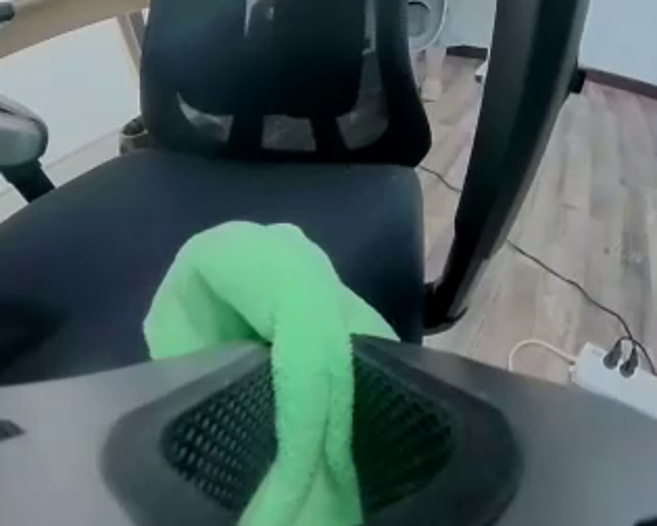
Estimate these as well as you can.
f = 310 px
I need to know: is point (570, 157) nearer the camera than point (480, 203) is?
no
Which is the closer of the two, point (357, 128) or point (132, 199)?
point (132, 199)
How far apart, point to point, are point (188, 372) and point (409, 387) (centimetres)?
5.8
Which is farther out, point (134, 128) or point (409, 387)?
point (134, 128)
Depth estimate for point (188, 372), please. In centimetres, please.
7.9
